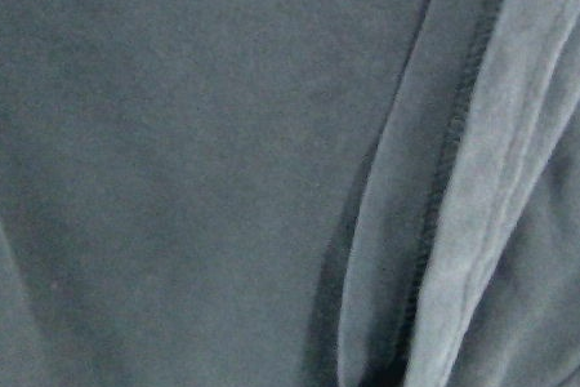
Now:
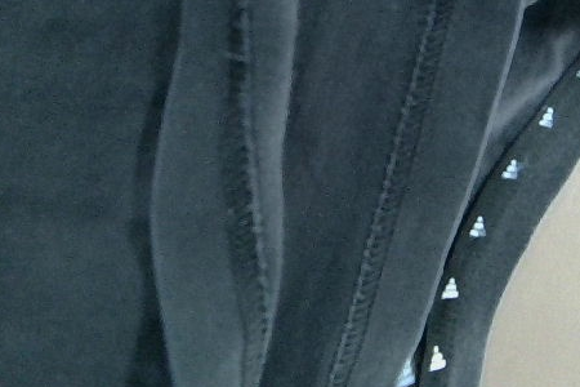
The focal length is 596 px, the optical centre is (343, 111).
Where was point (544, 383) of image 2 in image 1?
out of view
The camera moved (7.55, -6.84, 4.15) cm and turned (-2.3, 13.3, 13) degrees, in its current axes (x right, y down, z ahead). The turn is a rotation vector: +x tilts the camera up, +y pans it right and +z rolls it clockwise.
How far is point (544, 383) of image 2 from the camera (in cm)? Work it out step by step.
Match in image 1: out of view, so can't triangulate
Estimated depth ~ 19.9 cm
